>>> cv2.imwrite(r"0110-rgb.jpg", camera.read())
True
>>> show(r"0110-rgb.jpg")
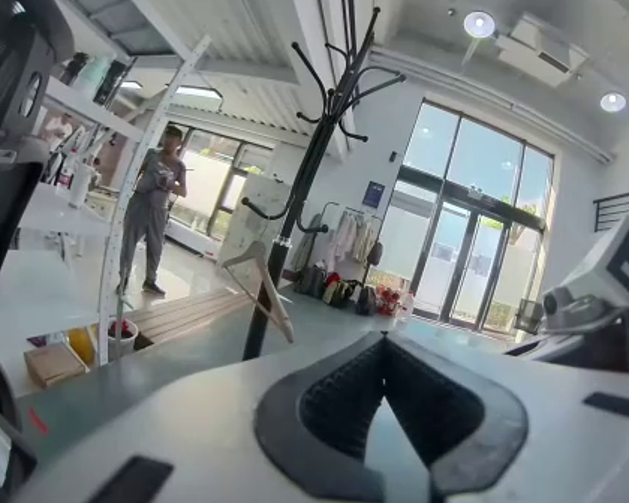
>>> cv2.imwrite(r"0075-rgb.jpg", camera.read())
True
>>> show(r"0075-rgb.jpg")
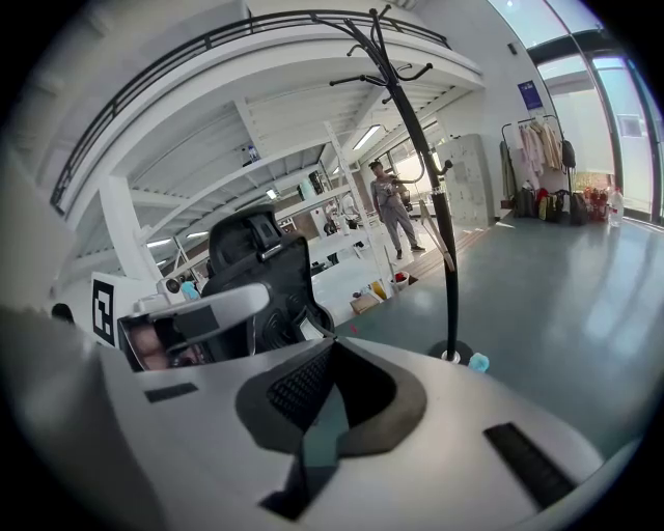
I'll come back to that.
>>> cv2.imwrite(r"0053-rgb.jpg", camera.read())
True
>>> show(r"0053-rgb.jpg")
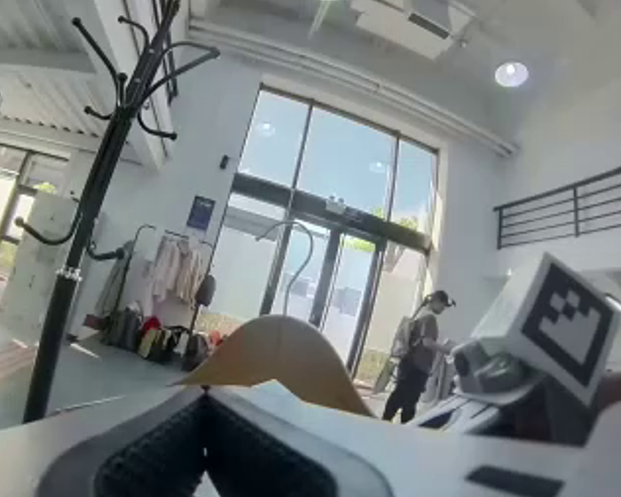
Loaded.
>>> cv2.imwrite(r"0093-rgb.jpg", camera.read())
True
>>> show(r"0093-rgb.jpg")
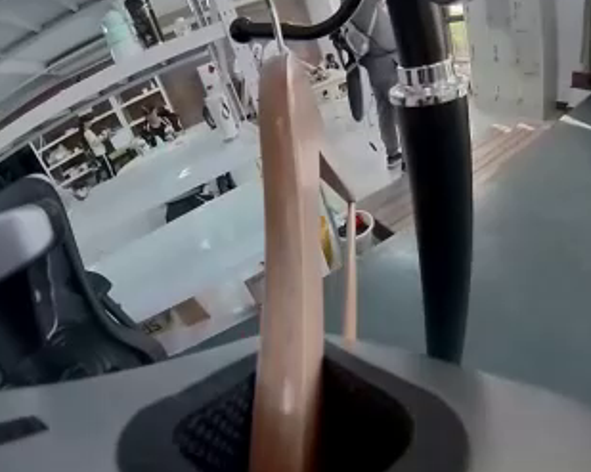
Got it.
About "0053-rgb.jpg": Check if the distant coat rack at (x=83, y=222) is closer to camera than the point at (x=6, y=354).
yes
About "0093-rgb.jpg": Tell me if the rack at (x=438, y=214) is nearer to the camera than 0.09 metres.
no
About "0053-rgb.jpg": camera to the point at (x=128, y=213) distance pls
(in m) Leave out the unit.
3.34
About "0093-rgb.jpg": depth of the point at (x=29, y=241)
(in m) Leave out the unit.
0.39
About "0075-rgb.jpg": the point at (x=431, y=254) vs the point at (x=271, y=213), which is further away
point at (x=431, y=254)
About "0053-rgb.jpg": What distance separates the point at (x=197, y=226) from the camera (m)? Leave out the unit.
3.69
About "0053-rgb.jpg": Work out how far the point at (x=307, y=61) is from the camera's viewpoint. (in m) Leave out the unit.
4.28
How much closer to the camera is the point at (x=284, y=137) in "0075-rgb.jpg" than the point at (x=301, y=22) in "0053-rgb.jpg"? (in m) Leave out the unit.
1.77
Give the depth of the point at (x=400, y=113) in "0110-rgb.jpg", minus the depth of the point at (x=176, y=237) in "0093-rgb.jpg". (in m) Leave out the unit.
2.22
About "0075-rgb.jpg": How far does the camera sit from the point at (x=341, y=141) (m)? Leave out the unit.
3.29
